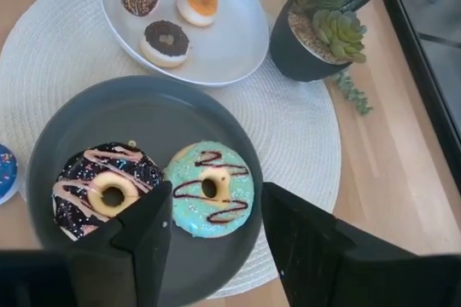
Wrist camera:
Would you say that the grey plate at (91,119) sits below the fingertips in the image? no
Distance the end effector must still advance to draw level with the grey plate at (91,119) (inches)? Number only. 5.4
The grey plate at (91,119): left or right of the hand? left
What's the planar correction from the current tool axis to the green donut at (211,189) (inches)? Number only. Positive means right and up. [0.2, -2.4]
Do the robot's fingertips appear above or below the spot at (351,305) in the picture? above
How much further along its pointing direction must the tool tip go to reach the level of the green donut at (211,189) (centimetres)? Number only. 12.2
